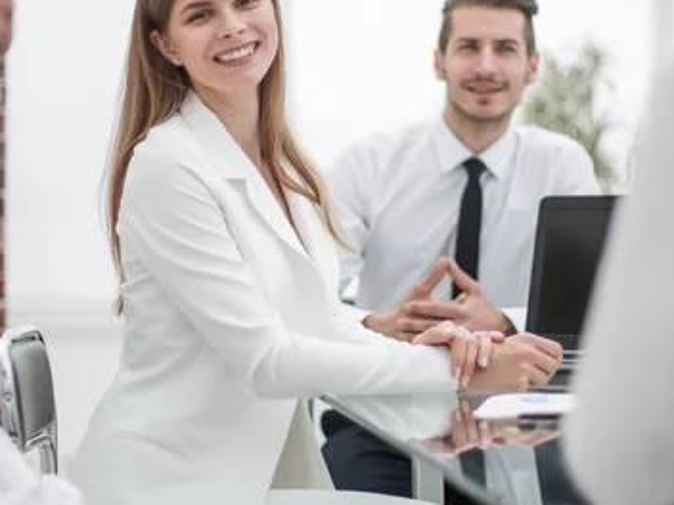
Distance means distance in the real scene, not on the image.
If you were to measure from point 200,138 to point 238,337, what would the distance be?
0.39 meters

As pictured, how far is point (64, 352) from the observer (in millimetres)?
5554

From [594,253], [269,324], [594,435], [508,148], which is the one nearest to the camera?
[594,435]

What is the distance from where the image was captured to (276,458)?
236 cm

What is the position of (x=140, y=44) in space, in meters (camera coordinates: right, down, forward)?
(-0.33, -0.35, 2.60)

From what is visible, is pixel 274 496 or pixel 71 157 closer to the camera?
pixel 274 496

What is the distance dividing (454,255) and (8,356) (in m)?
1.43

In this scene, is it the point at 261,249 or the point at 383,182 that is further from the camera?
the point at 383,182

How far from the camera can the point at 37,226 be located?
18.4 ft

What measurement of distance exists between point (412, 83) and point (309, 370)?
3600mm

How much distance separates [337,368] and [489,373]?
0.30m

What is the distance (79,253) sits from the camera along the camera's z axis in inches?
221

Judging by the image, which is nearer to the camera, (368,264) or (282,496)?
(282,496)

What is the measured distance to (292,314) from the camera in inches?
99.9

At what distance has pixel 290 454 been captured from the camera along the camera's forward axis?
2.51 meters

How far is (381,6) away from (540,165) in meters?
2.02

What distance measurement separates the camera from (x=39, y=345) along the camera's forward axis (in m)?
2.83

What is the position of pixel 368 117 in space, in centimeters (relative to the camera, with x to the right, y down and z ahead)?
(12, -51, 578)

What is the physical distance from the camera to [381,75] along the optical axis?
579 cm

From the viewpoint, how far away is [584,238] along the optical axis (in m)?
2.96

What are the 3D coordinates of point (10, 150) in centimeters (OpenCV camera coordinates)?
(-118, -37, 560)

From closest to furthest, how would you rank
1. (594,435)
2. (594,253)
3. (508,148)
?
(594,435) < (594,253) < (508,148)

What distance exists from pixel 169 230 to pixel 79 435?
133 inches
